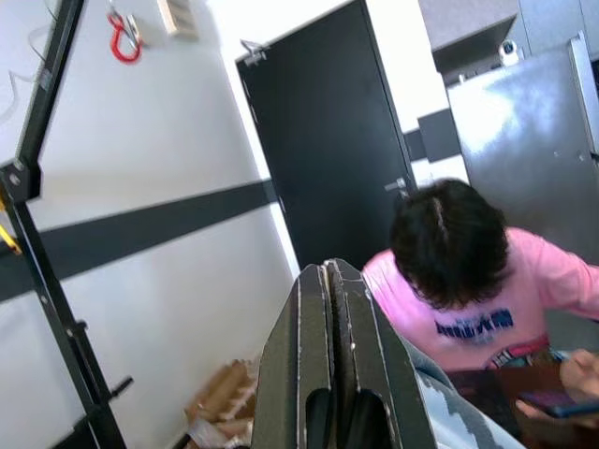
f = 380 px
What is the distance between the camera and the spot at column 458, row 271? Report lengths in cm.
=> 66.2 centimeters
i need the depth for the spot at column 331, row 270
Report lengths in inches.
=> 3.8 inches
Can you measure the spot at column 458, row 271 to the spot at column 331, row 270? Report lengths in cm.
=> 62.7 centimeters
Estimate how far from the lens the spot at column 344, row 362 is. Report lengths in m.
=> 0.072 meters
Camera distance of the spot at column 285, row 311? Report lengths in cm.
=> 8.5 centimeters
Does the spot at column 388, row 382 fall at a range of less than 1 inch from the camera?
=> No
